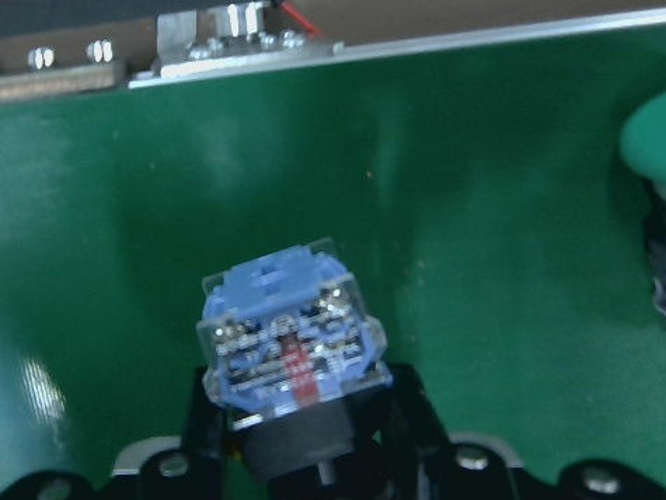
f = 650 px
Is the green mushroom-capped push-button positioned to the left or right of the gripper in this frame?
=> Right
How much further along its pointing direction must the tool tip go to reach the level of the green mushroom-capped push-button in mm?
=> 14 mm
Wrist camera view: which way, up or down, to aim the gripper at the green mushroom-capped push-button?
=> Up
